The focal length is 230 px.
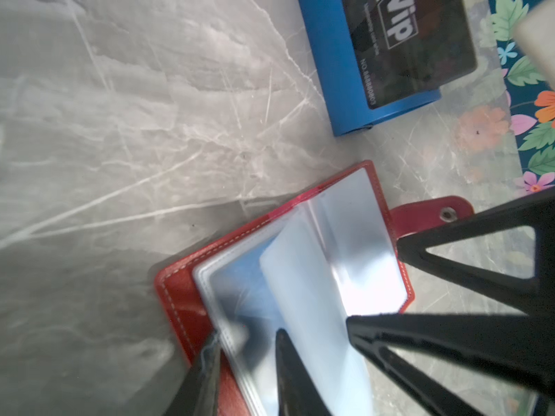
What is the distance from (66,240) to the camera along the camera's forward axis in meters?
0.07

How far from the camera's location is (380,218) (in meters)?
0.17

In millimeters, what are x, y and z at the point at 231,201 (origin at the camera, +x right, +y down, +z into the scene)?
(-22, -3, 108)

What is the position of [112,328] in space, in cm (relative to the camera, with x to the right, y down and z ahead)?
(-5.8, 4.0, 7.5)

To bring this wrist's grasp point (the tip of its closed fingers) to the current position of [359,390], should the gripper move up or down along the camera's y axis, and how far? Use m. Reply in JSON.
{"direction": "down", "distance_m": 0.054}

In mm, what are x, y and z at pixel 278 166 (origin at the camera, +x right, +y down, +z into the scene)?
(-1, -21, 127)

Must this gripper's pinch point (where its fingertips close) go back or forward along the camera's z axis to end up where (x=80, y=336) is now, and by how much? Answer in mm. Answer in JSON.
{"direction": "back", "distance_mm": 25}

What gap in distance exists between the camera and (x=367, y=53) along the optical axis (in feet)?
0.48

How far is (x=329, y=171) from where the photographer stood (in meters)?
0.15

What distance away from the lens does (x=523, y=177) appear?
0.50 m

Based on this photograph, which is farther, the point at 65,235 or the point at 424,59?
the point at 424,59

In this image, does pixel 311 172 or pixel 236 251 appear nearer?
pixel 236 251

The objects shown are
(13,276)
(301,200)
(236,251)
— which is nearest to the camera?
(13,276)

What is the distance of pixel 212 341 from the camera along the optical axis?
0.08m

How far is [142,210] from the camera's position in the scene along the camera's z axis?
0.08 metres

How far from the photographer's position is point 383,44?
5.66 inches

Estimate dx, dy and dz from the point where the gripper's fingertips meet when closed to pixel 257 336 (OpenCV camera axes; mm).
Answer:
(1, 5, 12)

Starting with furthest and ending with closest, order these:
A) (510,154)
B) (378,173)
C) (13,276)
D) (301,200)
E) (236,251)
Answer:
1. (510,154)
2. (378,173)
3. (301,200)
4. (236,251)
5. (13,276)

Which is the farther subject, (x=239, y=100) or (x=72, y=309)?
(x=239, y=100)

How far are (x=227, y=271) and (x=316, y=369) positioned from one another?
7.0 cm

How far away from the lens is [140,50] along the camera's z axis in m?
0.09

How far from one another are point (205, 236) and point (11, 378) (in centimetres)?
7.0

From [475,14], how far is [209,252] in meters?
0.55

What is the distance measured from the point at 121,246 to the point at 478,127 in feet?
1.46

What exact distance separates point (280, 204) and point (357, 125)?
0.231 feet

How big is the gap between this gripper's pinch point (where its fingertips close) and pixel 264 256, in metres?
0.04
